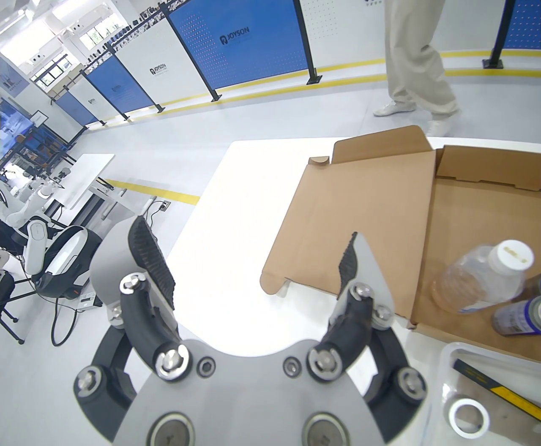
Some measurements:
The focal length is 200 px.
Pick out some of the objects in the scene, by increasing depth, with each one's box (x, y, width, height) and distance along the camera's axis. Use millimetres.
open cardboard box: [260, 126, 281, 235]; 324 mm
white table: [167, 138, 374, 308]; 521 mm
white table: [54, 154, 61, 55]; 1794 mm

